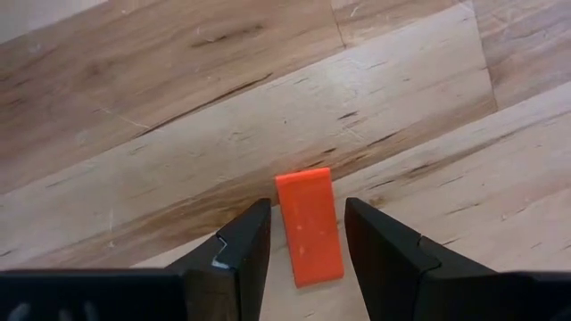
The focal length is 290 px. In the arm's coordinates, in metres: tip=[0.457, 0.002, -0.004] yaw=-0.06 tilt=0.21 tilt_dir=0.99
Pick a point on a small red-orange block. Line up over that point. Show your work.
Small red-orange block: pixel (310, 226)
Spot straight below the gripper: (312, 210)
Gap right in the picture ~ -0.001 m
Gap up in the picture ~ -0.006 m
Picture right, in the arm's axes = (cos(yaw), sin(yaw)) = (cos(-0.06), sin(-0.06)) = (0.998, -0.060)
Picture up, in the arm's axes = (-sin(yaw), cos(yaw)) = (0.060, 0.998)
Move = gap right * picture right + gap up * picture up = -0.001 * (0.998, -0.060) + (-0.006) * (0.060, 0.998) = (-0.001, -0.006) m
Target = tip + move = (0.457, 0.002) + (-0.001, -0.006) = (0.456, -0.004) m
Length of the move = sqrt((-0.001)**2 + (-0.006)**2) = 0.006 m
Lined up to begin with (within 0.02 m)? 0.006 < 0.02, so yes
